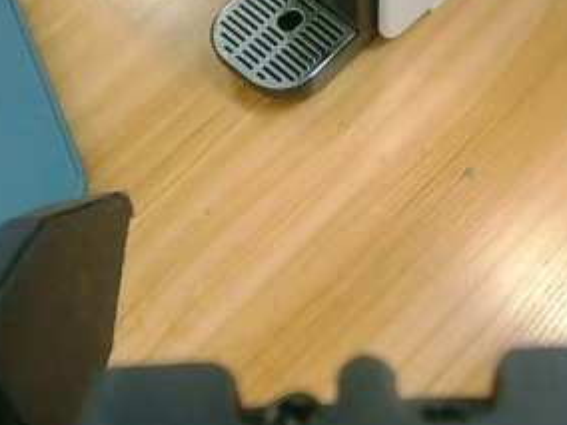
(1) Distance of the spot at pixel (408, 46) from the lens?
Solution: 0.421 m
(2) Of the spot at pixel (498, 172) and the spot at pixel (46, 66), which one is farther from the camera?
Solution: the spot at pixel (46, 66)
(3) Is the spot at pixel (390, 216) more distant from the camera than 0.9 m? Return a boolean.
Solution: false
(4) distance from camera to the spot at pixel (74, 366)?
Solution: 0.099 m
